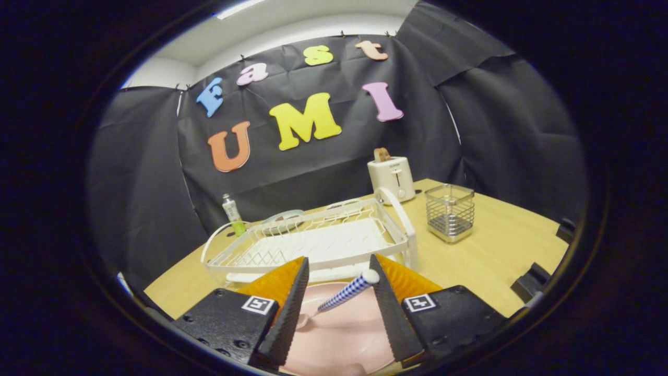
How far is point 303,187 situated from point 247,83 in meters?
0.891

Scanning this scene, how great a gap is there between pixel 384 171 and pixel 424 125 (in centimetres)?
58.0

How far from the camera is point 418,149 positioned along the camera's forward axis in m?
0.836

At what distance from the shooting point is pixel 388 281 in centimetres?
9.7

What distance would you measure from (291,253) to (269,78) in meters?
1.102

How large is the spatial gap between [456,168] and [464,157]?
0.364 feet

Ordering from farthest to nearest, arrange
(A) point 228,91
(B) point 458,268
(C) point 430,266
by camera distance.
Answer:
(A) point 228,91 → (C) point 430,266 → (B) point 458,268

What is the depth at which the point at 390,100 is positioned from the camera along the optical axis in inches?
31.29

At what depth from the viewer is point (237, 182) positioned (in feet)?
2.780

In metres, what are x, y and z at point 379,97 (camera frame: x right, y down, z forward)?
(0.233, -0.616, 0.793)

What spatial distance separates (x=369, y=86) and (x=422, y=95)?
33.7cm

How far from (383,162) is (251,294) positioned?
550 mm

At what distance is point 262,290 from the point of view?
8.2 centimetres

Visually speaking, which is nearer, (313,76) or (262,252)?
(262,252)

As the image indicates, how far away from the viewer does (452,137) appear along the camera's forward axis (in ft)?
2.623

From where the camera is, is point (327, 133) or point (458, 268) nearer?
point (458, 268)

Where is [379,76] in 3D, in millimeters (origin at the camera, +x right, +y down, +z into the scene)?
(252, -818, 769)

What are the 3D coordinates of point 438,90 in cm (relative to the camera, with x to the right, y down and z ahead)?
(65.1, -76.0, 74.0)

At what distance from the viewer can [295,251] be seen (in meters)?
0.389

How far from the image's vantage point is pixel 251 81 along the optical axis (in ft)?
2.378

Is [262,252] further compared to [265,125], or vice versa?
[265,125]

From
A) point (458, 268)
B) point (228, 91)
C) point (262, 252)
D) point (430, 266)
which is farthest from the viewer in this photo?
point (228, 91)

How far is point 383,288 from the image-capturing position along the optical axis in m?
0.091
